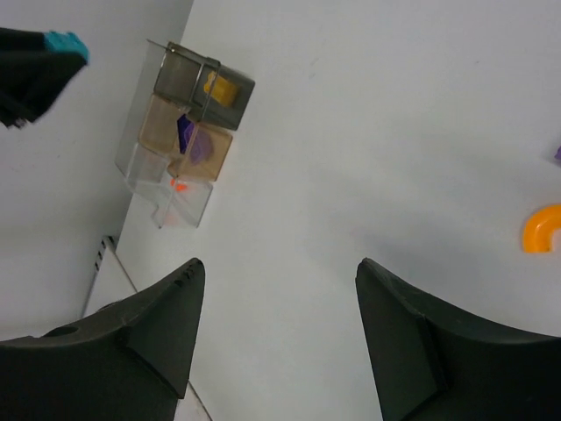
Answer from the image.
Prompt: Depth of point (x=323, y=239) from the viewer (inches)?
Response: Approx. 14.6 inches

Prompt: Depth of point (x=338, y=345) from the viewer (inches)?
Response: Approx. 13.6 inches

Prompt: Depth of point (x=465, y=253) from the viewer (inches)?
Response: Approx. 10.8 inches

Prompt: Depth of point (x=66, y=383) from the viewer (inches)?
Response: Approx. 2.1 inches

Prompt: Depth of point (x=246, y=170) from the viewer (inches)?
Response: Approx. 18.5 inches

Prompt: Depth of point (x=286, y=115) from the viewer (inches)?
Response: Approx. 16.8 inches

